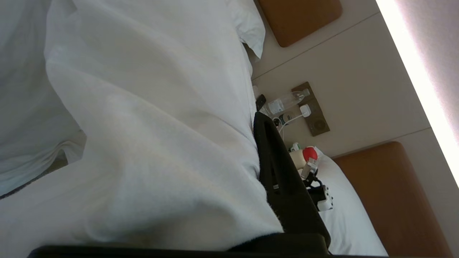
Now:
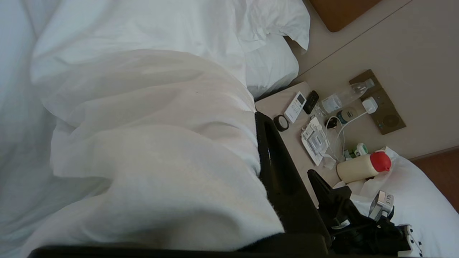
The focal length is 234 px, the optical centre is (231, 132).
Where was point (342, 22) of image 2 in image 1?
[289, 40]
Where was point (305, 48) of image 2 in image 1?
[259, 56]
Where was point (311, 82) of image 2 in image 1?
[260, 87]
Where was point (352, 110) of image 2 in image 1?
[291, 114]
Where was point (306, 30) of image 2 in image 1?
[261, 41]
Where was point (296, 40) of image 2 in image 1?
[252, 48]
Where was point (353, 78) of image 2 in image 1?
[294, 87]
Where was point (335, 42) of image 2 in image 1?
[283, 55]
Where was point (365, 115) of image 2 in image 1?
[301, 117]
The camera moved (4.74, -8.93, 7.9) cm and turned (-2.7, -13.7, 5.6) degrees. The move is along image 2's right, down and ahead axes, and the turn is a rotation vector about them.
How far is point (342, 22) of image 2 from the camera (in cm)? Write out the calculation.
Match in image 1: (289, 40)
Lens distortion: small
With the camera's turn undone = (289, 40) rotated by (2.7, 13.7, -5.6) degrees = (344, 9)
Disparity in y = 9 − 22 = -13 px
Pixels from centre = 9 − 132 = -123 px
Depth = (focal length × move down − pixels from centre × move ahead) ÷ disparity = (234 × (-8.93) − (-123) × 7.9) ÷ (-13) = (-2089.62 − (-971.7)) ÷ (-13) = -1117.92 ÷ (-13) = 86.0 cm
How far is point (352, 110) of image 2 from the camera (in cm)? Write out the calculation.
Match in image 1: (291, 114)
Lens distortion: small
With the camera's turn undone = (291, 114) rotated by (2.7, 13.7, -5.6) degrees = (353, 91)
Disparity in y = 91 − 110 = -19 px
Pixels from centre = 91 − 132 = -41 px
Depth = (focal length × move down − pixels from centre × move ahead) ÷ disparity = (234 × (-8.93) − (-41) × 7.9) ÷ (-19) = (-2089.62 − (-323.9)) ÷ (-19) = -1765.72 ÷ (-19) = 92.9 cm
